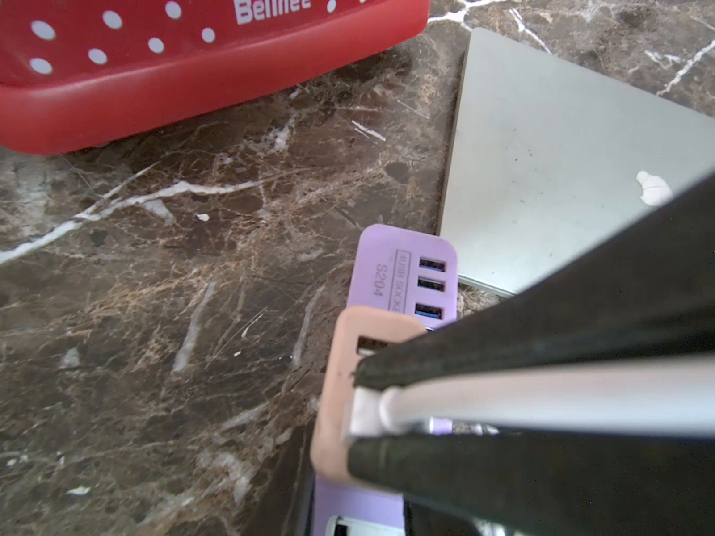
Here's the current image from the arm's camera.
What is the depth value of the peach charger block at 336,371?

7.4 cm

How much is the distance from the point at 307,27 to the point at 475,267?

16.0 cm

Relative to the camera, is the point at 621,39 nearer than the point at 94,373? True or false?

false

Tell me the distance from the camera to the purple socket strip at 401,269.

13.7 cm

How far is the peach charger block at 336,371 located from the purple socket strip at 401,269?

7.2 cm

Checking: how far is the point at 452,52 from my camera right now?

25.3 cm

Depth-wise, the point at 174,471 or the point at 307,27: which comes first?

the point at 174,471

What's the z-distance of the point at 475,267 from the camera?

17.1 cm

